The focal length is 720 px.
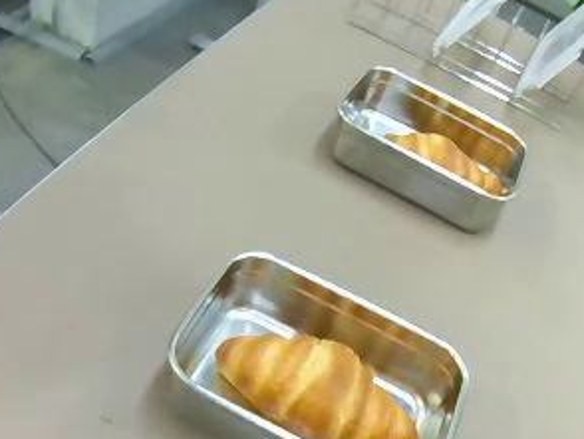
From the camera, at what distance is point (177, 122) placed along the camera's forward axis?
0.67 metres

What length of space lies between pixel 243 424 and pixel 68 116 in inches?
70.81

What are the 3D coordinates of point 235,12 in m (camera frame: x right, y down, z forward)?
(-0.208, -0.806, 2.730)

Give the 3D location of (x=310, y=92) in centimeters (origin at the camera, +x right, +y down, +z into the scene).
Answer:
(2.1, -13.6, 76.2)

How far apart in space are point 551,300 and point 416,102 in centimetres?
24.0

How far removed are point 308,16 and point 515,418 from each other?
22.11 inches

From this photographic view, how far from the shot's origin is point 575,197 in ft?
2.53

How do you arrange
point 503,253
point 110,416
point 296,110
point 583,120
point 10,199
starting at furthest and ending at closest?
point 10,199
point 583,120
point 296,110
point 503,253
point 110,416

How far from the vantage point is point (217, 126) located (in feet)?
2.23

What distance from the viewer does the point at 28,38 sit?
2284 millimetres

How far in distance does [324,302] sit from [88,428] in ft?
0.59

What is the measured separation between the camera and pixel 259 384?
0.45m

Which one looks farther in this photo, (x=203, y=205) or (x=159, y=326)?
(x=203, y=205)

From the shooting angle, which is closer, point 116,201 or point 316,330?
point 316,330

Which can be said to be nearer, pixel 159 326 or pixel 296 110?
pixel 159 326

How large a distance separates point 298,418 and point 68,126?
5.719ft

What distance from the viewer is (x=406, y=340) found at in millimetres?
485

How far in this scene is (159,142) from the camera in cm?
64.3

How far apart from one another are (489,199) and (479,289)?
80mm

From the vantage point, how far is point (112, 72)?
2256 millimetres

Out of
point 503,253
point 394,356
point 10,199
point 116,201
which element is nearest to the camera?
point 394,356

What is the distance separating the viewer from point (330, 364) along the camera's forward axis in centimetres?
46.3

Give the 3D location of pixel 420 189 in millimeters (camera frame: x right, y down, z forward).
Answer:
(117, -28, 654)
